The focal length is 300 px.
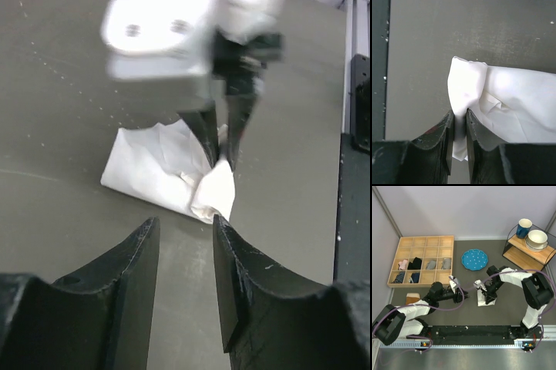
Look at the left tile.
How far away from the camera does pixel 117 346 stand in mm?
65

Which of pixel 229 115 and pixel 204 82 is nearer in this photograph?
pixel 204 82

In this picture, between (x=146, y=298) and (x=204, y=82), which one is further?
(x=204, y=82)

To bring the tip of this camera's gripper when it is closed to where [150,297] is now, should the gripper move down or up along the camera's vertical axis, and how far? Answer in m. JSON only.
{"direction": "down", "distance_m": 0.021}

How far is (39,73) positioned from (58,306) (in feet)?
1.13

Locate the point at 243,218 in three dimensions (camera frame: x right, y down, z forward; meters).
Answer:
(0.056, 0.032, 0.289)

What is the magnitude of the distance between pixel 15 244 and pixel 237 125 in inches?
7.64

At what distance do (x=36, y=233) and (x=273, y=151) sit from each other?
25.5cm

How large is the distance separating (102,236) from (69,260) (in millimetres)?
32

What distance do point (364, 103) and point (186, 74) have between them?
0.38 meters

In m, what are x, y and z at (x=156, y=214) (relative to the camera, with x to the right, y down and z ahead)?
(-0.026, 0.027, 0.271)

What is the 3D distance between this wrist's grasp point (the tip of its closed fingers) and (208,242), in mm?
126

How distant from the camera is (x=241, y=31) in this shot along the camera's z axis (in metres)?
0.12

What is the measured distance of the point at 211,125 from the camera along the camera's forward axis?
0.24 metres

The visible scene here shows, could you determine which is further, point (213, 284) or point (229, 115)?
point (213, 284)

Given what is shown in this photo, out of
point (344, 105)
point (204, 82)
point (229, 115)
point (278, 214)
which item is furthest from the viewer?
point (344, 105)

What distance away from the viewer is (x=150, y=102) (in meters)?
0.14

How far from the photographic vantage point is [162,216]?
10.72 inches

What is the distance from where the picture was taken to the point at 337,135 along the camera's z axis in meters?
0.38

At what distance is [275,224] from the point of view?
293 millimetres

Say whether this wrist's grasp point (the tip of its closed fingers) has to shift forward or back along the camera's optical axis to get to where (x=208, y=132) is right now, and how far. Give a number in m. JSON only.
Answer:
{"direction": "forward", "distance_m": 0.088}

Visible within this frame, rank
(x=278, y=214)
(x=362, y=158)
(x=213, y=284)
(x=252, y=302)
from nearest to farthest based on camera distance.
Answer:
(x=252, y=302)
(x=213, y=284)
(x=278, y=214)
(x=362, y=158)

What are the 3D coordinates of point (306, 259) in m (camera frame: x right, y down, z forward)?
(0.115, 0.070, 0.282)

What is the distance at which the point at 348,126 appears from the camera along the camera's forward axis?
39.0 cm

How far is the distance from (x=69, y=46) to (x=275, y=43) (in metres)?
0.28

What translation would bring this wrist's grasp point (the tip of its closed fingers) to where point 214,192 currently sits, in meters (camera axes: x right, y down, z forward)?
(0.026, -0.012, 0.114)

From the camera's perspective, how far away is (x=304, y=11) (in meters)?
0.53
